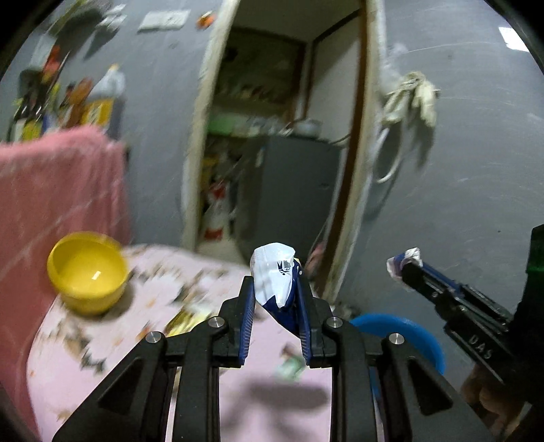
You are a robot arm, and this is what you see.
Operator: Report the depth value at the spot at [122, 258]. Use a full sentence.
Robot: The range from the camera to the spot at [122, 258] is 270 mm.
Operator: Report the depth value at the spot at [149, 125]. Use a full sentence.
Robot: The range from the camera to the spot at [149, 125] is 532 mm.
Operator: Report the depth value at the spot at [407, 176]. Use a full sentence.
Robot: The range from the camera to the spot at [407, 176] is 746 mm.
